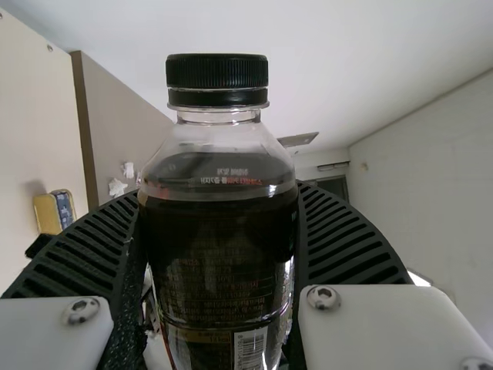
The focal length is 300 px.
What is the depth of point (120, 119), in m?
0.90
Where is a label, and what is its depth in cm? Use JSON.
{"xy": [250, 342], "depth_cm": 11.2}
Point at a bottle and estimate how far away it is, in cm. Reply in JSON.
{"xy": [218, 193], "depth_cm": 9.5}
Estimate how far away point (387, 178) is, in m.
2.33
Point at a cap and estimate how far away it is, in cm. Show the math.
Pixel: (202, 80)
Edges: (167, 80), (267, 80)
Apparent span = 267 - 167 = 100 px
Physical span ≈ 3.5 cm
Depth = focal length · physical span / apparent span = 300 · 3.5 / 100 = 10.5 cm
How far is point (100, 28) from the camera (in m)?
0.70
